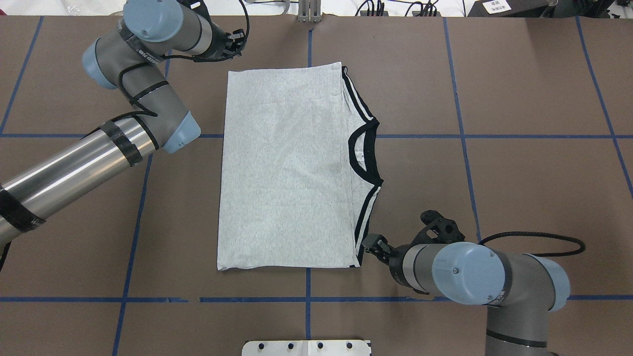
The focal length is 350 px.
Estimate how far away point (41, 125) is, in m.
0.90
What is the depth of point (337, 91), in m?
0.92
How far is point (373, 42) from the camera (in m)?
1.01
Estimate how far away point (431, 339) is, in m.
0.73
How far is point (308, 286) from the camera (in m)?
0.77
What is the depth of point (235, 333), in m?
0.73
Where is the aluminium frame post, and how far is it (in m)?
(309, 11), 0.991 m
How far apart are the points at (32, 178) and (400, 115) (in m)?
0.78
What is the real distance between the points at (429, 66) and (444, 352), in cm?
73.1
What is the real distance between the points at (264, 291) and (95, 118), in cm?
63.0
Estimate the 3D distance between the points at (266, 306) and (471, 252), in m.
0.48
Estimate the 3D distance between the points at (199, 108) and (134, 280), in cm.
45.3
